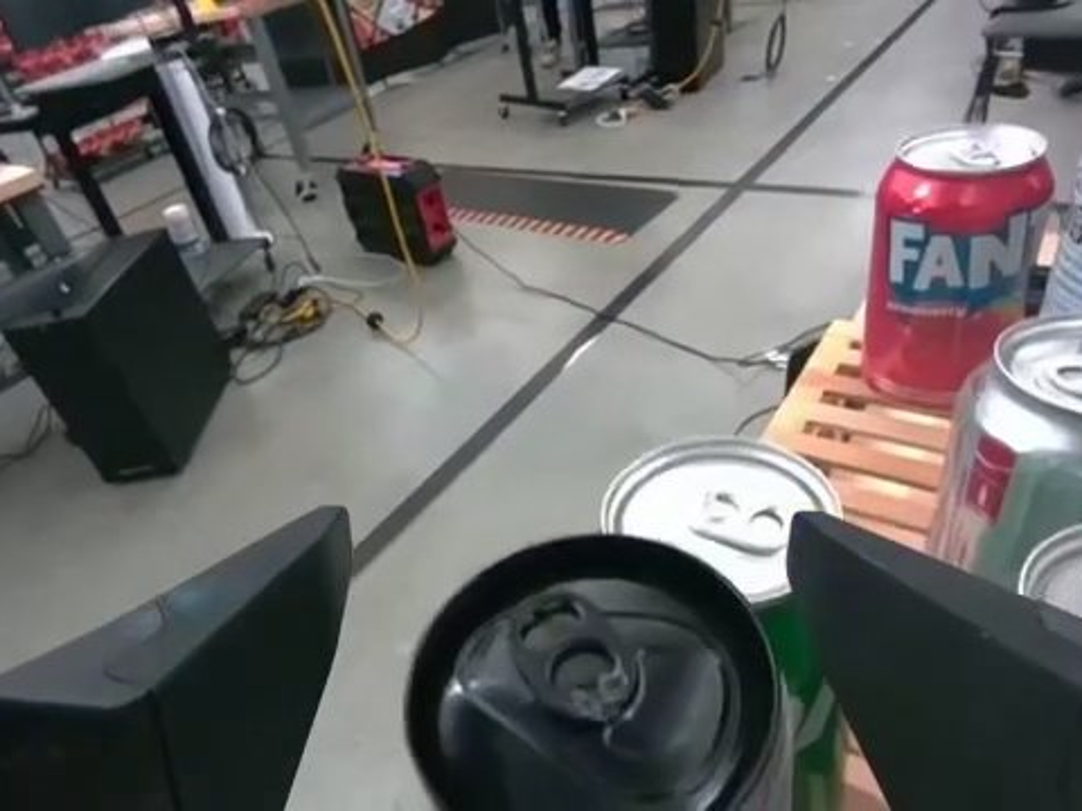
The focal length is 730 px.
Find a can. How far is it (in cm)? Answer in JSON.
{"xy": [965, 188], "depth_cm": 28.8}
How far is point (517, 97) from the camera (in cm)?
427.4
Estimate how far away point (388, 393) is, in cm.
227.0
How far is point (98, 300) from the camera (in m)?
1.90
